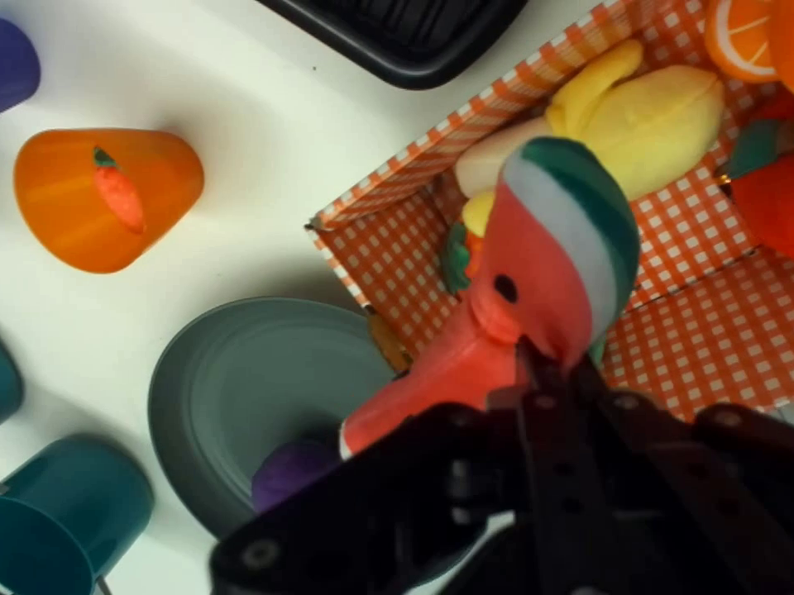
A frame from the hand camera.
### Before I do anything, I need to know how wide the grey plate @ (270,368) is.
The grey plate @ (270,368): about 4.5 inches.

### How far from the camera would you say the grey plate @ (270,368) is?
Close to 16.7 inches.

